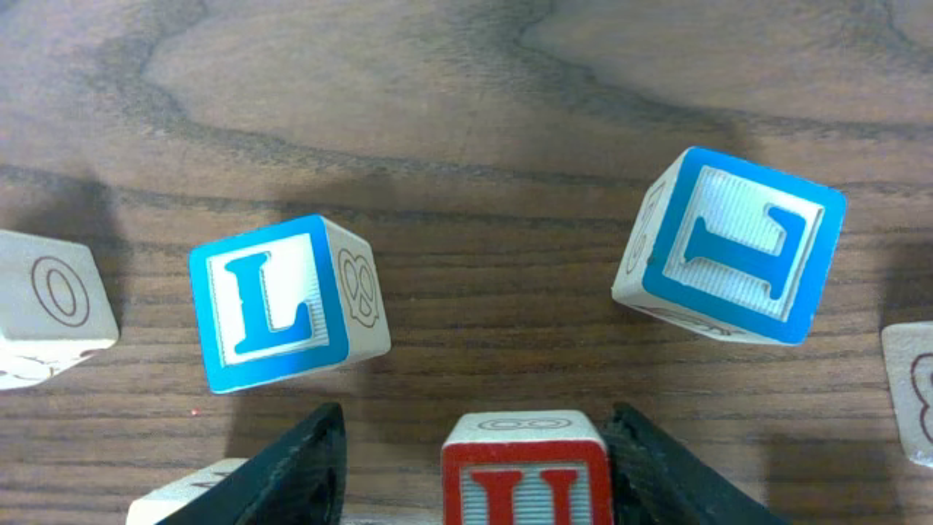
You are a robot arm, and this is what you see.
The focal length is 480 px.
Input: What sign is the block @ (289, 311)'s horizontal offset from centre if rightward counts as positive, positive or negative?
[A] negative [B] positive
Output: A
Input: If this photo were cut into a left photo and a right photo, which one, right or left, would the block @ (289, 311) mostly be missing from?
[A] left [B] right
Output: B
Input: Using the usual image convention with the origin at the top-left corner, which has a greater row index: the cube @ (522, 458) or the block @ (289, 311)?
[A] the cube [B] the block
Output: A
